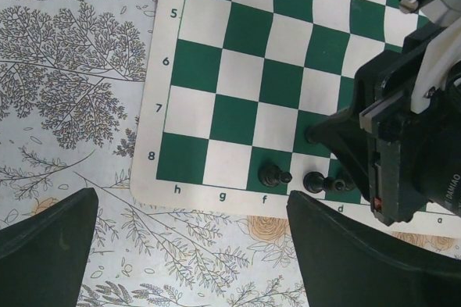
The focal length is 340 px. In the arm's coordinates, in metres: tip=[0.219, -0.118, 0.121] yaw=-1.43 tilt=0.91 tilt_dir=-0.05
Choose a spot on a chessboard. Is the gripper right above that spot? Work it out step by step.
Chessboard: pixel (269, 30)
Spot straight below the gripper: (161, 181)
Gap right in the image ~ 0.089 m
Gap up in the image ~ 0.125 m
Image right, in the arm's axes = (cos(yaw), sin(yaw)) = (cos(-1.43), sin(-1.43)) = (0.140, -0.990)
Image up, in the arm's axes = (-sin(yaw), cos(yaw)) = (0.990, 0.140)
Move = gap right * image right + gap up * image up = 0.089 * (0.140, -0.990) + 0.125 * (0.990, 0.140) = (0.136, -0.071) m
Target = tip + move = (0.219, -0.118) + (0.136, -0.071) = (0.355, -0.189) m
Length of the move = sqrt(0.136**2 + (-0.071)**2) = 0.153 m
Lined up (within 0.02 m)? 0.153 >= 0.02, so no
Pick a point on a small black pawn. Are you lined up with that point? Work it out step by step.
Small black pawn: pixel (273, 176)
Spot straight below the gripper: (161, 181)
Gap right in the image ~ 0.089 m
Gap up in the image ~ 0.003 m
Image right, in the arm's axes = (cos(yaw), sin(yaw)) = (cos(-1.43), sin(-1.43)) = (0.140, -0.990)
Image up, in the arm's axes = (-sin(yaw), cos(yaw)) = (0.990, 0.140)
Move = gap right * image right + gap up * image up = 0.089 * (0.140, -0.990) + 0.003 * (0.990, 0.140) = (0.015, -0.088) m
Target = tip + move = (0.219, -0.118) + (0.015, -0.088) = (0.234, -0.206) m
Length of the move = sqrt(0.015**2 + (-0.088)**2) = 0.089 m
Lined up (within 0.02 m)? 0.089 >= 0.02, so no
